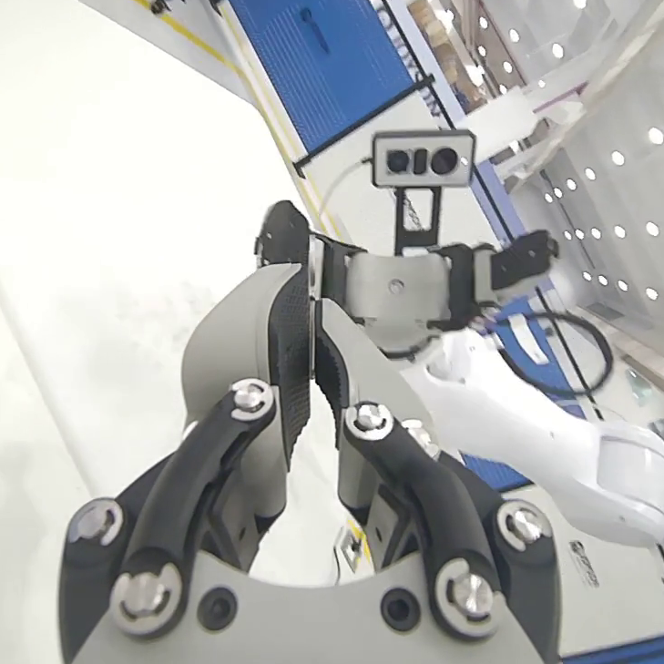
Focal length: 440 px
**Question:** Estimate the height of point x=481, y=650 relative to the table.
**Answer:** ~0.205m.

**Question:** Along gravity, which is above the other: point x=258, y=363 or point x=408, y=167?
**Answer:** Point x=408, y=167.

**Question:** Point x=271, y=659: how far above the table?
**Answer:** ~0.183m.

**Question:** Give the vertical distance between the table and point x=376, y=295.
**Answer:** ~0.170m.

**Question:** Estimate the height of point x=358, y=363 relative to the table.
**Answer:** ~0.189m.

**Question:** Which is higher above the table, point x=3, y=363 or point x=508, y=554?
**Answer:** Point x=508, y=554.

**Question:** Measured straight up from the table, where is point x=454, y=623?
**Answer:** ~0.203m.

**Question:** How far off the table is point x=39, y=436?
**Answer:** ~0.000m.

